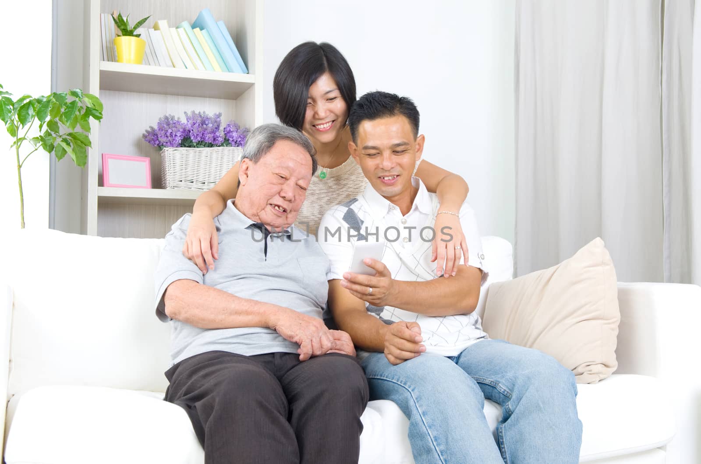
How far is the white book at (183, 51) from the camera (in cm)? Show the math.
Edges: (171, 27), (190, 69)
Physical size: about 19.7 cm
Size in the image = sqrt((190 - 171)^2 + (69 - 27)^2) = 46 px
Focal length: about 620 px
Distance = focal length * physical size / size in the image = 620 * 19.7 / 46 = 265.5 cm
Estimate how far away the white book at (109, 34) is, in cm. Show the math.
Edges: (107, 13), (111, 61)
Physical size: about 20.2 cm
Size in the image = sqrt((111 - 107)^2 + (61 - 13)^2) = 48 px
Distance = focal length * physical size / size in the image = 620 * 20.2 / 48 = 260.9 cm
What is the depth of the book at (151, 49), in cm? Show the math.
Edges: (142, 28), (155, 66)
Physical size: about 17.2 cm
Size in the image = sqrt((155 - 142)^2 + (66 - 28)^2) = 40 px
Distance = focal length * physical size / size in the image = 620 * 17.2 / 40 = 266.6 cm
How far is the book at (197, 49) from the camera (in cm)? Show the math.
Edges: (180, 23), (213, 70)
Physical size: about 24.5 cm
Size in the image = sqrt((213 - 180)^2 + (70 - 23)^2) = 57 px
Distance = focal length * physical size / size in the image = 620 * 24.5 / 57 = 266.5 cm
